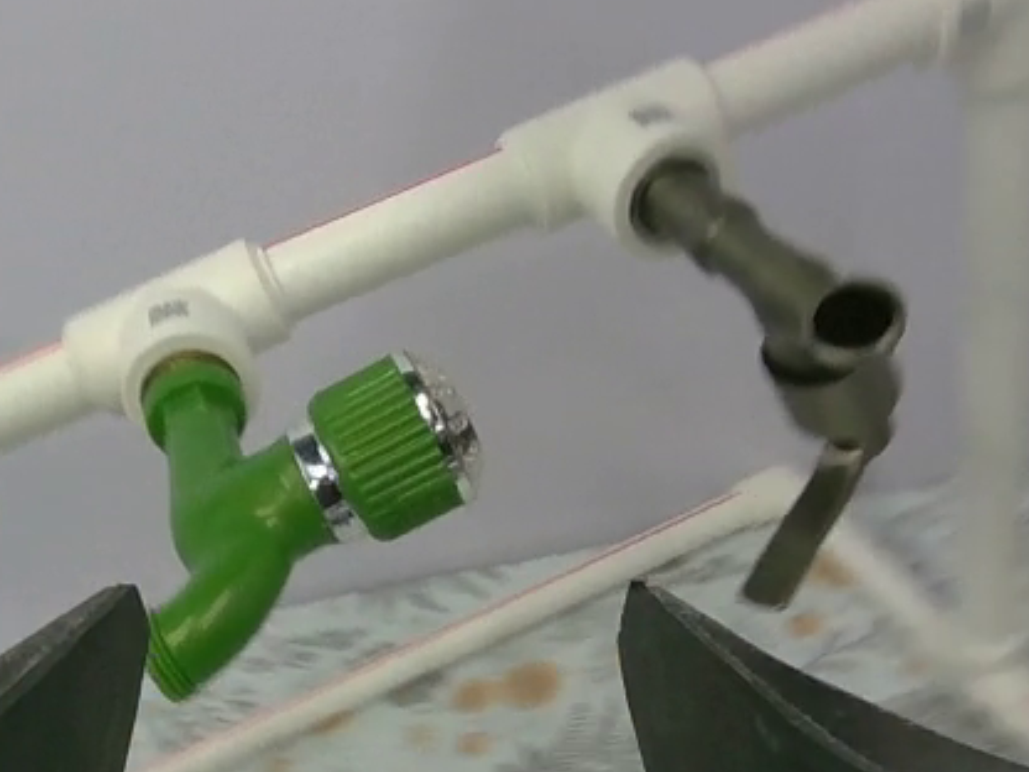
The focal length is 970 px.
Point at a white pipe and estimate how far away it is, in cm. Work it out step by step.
Location: (473, 204)
Edges: (277, 284), (525, 183)
Size in the image = sqrt((525 - 277)**2 + (284 - 183)**2) = 268 px
Actual size ~ 7.9 cm
Depth = focal length * actual size / size in the image = 970 * 7.9 / 268 = 28.6 cm
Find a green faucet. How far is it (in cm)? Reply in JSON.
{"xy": [384, 458], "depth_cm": 20.1}
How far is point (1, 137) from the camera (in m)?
0.56
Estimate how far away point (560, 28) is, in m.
0.51
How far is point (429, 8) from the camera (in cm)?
50.8
